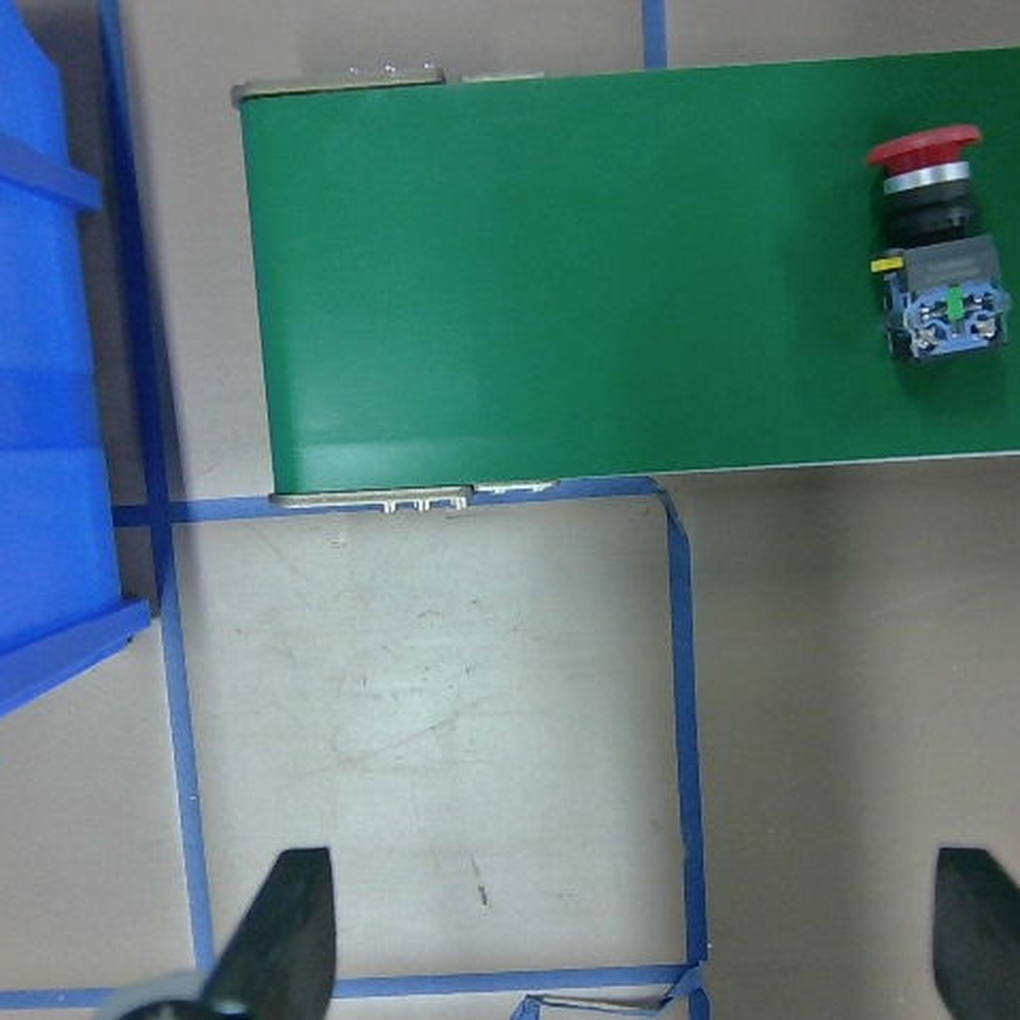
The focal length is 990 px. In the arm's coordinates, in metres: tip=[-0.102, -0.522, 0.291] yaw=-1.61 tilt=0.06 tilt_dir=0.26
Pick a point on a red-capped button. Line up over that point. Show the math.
Red-capped button: at (936, 147)
Where the gripper would land: (609, 598)
Error right in the image ≈ 0.119 m
Error up in the image ≈ 0.175 m
Image right, in the arm's axes = (cos(yaw), sin(yaw)) = (cos(-1.61), sin(-1.61)) = (-0.039, -0.999)
Image up, in the arm's axes = (-sin(yaw), cos(yaw)) = (0.999, -0.039)
Move = error right × image right + error up × image up = 0.119 × (-0.039, -0.999) + 0.175 × (0.999, -0.039) = (0.170, -0.126) m
Goal = tip + move = (-0.102, -0.522) + (0.170, -0.126) = (0.068, -0.648) m
Distance to move = √(0.170² + (-0.126)²) = 0.212 m
Lined up already (within 0.02 m)? 0.212 ≥ 0.02, so no
